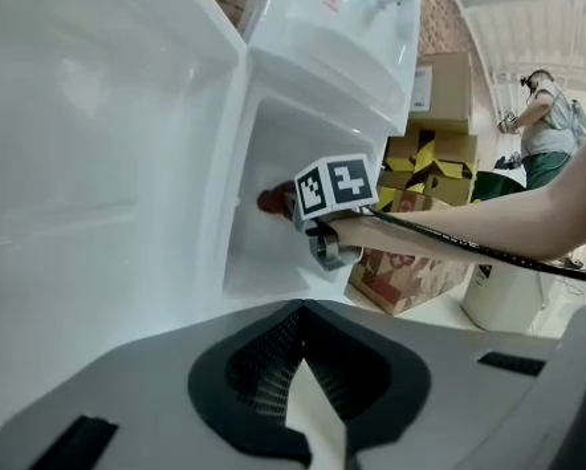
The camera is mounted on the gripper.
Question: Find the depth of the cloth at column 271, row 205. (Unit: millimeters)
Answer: Around 407 mm.

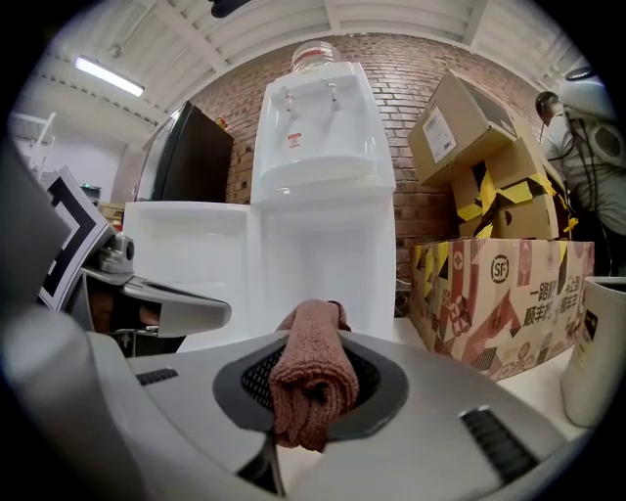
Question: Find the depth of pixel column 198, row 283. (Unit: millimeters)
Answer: Around 277 mm.

